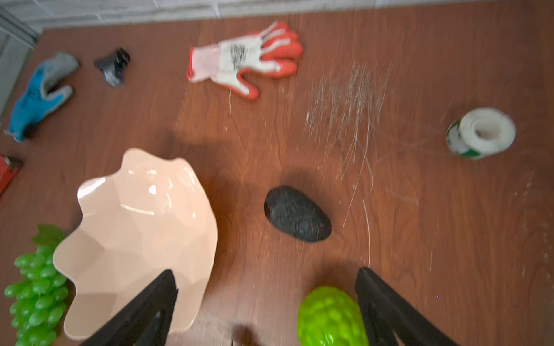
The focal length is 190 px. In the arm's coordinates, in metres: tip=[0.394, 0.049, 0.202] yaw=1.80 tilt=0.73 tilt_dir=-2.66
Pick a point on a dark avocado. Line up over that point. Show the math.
Dark avocado: at (296, 214)
Spot straight below the gripper: (299, 242)
Gap right in the image: about 0.002 m
Gap up in the image: about 0.034 m
Image right, in the arm's axes = (cos(yaw), sin(yaw)) = (cos(1.80), sin(1.80)) = (-0.227, 0.974)
Image up, in the arm's axes = (-sin(yaw), cos(yaw)) = (-0.974, -0.227)
Move = gap right * image right + gap up * image up = 0.002 * (-0.227, 0.974) + 0.034 * (-0.974, -0.227) = (-0.034, -0.006) m
Goal = tip + move = (0.394, 0.049) + (-0.034, -0.006) = (0.360, 0.043) m
Distance to move = sqrt((-0.034)^2 + (-0.006)^2) = 0.035 m
Lined up already (within 0.02 m)? 0.035 >= 0.02, so no
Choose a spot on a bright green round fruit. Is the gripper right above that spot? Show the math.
Bright green round fruit: at (329, 317)
Spot straight below the gripper: (299, 242)
Gap right in the image: about 0.034 m
Gap up in the image: about -0.060 m
Image right, in the arm's axes = (cos(yaw), sin(yaw)) = (cos(1.80), sin(1.80)) = (-0.227, 0.974)
Image up, in the arm's axes = (-sin(yaw), cos(yaw)) = (-0.974, -0.227)
Move = gap right * image right + gap up * image up = 0.034 * (-0.227, 0.974) + (-0.060) * (-0.974, -0.227) = (0.051, 0.047) m
Goal = tip + move = (0.394, 0.049) + (0.051, 0.047) = (0.445, 0.096) m
Distance to move = sqrt(0.051^2 + 0.047^2) = 0.069 m
Lined up (within 0.02 m)? 0.069 >= 0.02, so no
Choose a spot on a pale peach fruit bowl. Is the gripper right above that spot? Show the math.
Pale peach fruit bowl: at (135, 239)
Spot straight below the gripper: (299, 242)
Gap right in the image: about -0.272 m
Gap up in the image: about -0.003 m
Image right, in the arm's axes = (cos(yaw), sin(yaw)) = (cos(1.80), sin(1.80)) = (-0.227, 0.974)
Image up, in the arm's axes = (-sin(yaw), cos(yaw)) = (-0.974, -0.227)
Move = gap right * image right + gap up * image up = -0.272 * (-0.227, 0.974) + (-0.003) * (-0.974, -0.227) = (0.065, -0.264) m
Goal = tip + move = (0.394, 0.049) + (0.065, -0.264) = (0.459, -0.215) m
Distance to move = sqrt(0.065^2 + (-0.264)^2) = 0.272 m
Lined up (within 0.02 m)? 0.272 >= 0.02, so no
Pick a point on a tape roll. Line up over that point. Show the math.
Tape roll: at (479, 131)
Spot straight below the gripper: (299, 242)
Gap right in the image: about 0.219 m
Gap up in the image: about 0.126 m
Image right, in the arm's axes = (cos(yaw), sin(yaw)) = (cos(1.80), sin(1.80)) = (-0.227, 0.974)
Image up, in the arm's axes = (-sin(yaw), cos(yaw)) = (-0.974, -0.227)
Move = gap right * image right + gap up * image up = 0.219 * (-0.227, 0.974) + 0.126 * (-0.974, -0.227) = (-0.172, 0.185) m
Goal = tip + move = (0.394, 0.049) + (-0.172, 0.185) = (0.222, 0.234) m
Distance to move = sqrt((-0.172)^2 + 0.185^2) = 0.253 m
Lined up already (within 0.02 m)? 0.253 >= 0.02, so no
